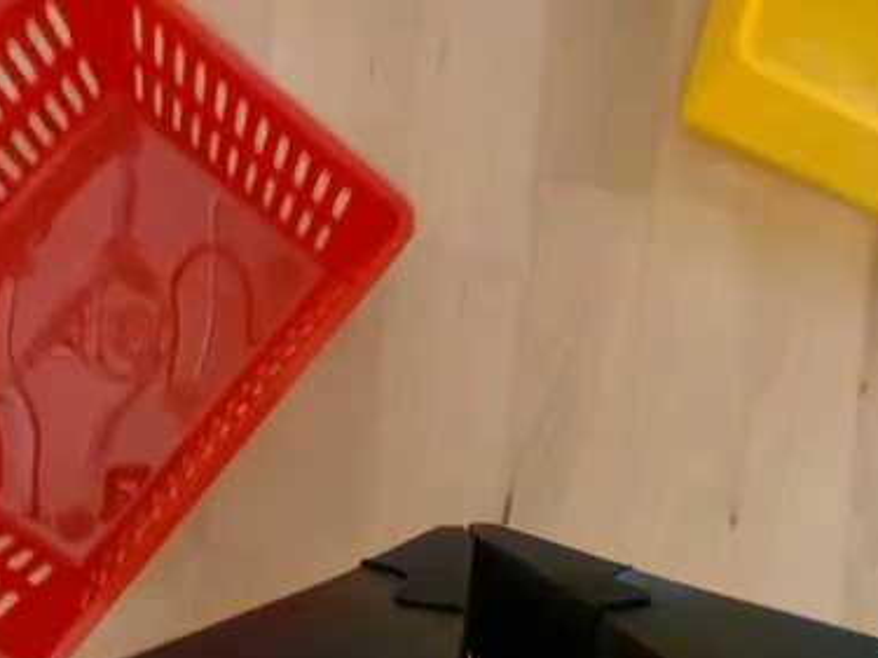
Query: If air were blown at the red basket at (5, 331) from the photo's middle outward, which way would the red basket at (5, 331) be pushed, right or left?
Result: left
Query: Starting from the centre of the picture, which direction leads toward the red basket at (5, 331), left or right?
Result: left
